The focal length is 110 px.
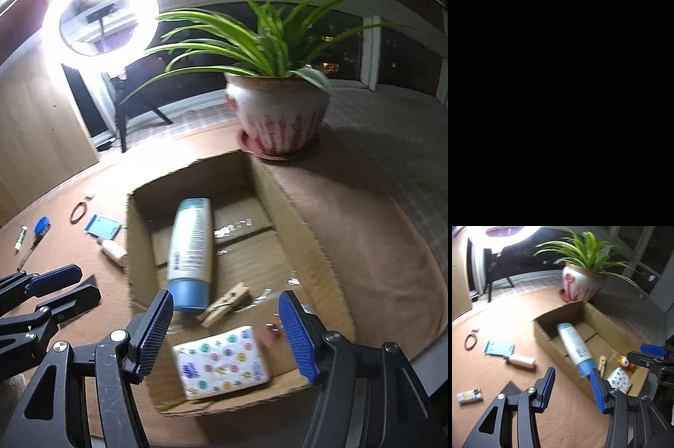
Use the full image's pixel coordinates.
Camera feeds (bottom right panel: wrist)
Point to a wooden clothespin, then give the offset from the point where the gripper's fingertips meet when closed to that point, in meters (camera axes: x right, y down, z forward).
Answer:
(602, 362), offset (0.079, 0.018, 0.098)

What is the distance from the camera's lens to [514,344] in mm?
237

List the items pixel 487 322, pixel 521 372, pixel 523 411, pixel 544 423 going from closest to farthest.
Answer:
pixel 523 411 < pixel 544 423 < pixel 521 372 < pixel 487 322

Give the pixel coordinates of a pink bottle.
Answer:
[521,361]

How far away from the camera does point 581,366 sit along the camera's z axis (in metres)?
0.201

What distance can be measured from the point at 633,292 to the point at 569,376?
3.335 ft

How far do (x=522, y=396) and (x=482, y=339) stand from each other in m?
0.248

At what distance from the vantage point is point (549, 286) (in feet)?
1.506

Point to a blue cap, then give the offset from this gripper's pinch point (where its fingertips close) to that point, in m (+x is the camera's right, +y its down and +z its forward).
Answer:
[586, 367], offset (0.035, 0.019, 0.071)

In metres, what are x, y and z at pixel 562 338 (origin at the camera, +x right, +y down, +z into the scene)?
(-0.002, 0.003, 0.242)

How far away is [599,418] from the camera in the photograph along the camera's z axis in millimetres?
158

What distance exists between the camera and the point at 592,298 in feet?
1.189

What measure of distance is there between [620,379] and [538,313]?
0.288 metres

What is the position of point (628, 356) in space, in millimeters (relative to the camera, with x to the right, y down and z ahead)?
(99, 29, 134)

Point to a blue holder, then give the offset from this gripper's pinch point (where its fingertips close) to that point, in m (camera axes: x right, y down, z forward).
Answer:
(499, 348), offset (-0.164, -0.017, 0.090)

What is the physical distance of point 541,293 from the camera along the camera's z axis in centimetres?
40.1

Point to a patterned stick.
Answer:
(469, 395)

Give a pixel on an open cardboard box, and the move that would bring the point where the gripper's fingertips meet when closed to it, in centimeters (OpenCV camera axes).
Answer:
[608,321], offset (11.0, -8.4, 13.6)

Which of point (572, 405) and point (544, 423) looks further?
point (572, 405)

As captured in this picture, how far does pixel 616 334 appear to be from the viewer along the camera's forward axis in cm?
25.9

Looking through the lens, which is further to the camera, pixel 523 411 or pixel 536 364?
pixel 536 364

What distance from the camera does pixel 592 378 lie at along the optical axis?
9.9 centimetres

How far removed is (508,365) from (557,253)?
2.144 feet
